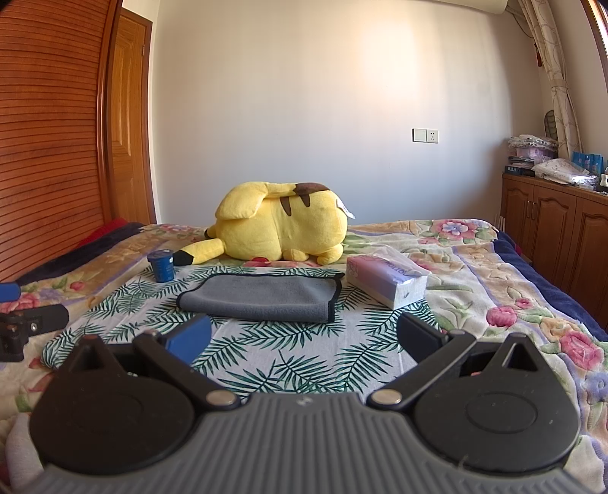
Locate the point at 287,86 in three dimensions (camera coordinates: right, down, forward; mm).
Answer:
(-112, -1009, 1539)

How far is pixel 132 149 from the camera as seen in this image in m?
1.57

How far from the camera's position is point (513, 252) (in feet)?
2.46

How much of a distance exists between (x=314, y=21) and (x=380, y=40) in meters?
0.44

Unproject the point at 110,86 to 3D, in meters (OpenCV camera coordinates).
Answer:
(-0.756, -0.634, 0.758)

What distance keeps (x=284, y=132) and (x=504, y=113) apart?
1476 millimetres

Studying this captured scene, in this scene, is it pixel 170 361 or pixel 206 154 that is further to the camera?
pixel 206 154

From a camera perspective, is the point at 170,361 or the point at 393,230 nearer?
the point at 170,361

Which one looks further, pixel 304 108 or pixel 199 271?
pixel 304 108

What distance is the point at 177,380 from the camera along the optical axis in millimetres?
61

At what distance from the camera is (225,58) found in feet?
4.95

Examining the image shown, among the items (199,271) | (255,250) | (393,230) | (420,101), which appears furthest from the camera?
(420,101)

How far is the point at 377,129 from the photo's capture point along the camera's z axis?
1552 millimetres

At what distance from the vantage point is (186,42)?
148.2cm

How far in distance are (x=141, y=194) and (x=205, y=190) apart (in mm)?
477

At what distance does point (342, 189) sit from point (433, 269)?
1122mm

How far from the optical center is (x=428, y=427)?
0.04 metres

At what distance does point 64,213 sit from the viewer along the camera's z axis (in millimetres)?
674

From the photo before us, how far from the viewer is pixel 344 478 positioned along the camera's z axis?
35 mm

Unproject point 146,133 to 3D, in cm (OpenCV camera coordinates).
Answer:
(-114.3, -83.2, 166.3)

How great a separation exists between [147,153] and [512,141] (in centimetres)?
246.2

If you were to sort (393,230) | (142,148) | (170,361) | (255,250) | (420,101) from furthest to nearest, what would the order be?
(142,148) → (420,101) → (393,230) → (255,250) → (170,361)

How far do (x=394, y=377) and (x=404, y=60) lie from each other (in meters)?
1.78
